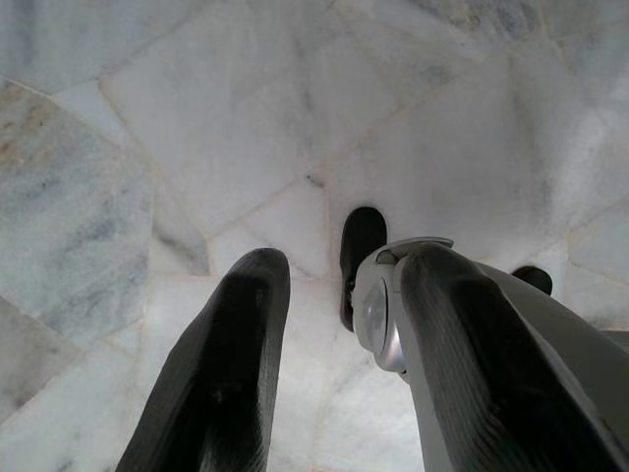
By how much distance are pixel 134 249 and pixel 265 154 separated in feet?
0.87

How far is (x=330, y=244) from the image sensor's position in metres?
0.65

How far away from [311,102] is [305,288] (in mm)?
297

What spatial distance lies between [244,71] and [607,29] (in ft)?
1.91

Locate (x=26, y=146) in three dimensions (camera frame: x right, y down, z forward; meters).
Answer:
(-0.469, -0.145, 0.655)

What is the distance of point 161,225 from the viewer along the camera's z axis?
65.5cm

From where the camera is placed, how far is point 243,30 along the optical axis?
642mm

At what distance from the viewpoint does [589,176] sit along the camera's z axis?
0.64 meters

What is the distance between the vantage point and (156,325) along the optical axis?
0.66 m

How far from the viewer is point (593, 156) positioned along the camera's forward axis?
2.103 feet

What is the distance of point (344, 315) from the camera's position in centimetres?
65.2

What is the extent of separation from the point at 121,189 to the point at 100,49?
0.23m

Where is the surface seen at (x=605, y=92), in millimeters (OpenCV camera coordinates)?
(465, -227, 638)

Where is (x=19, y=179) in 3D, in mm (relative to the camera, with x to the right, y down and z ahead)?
(-483, -92, 659)

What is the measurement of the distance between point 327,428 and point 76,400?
1.387 feet

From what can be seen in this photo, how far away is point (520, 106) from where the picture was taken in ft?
2.10

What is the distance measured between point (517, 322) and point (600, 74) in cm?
76.1

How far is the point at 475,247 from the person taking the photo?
648 millimetres
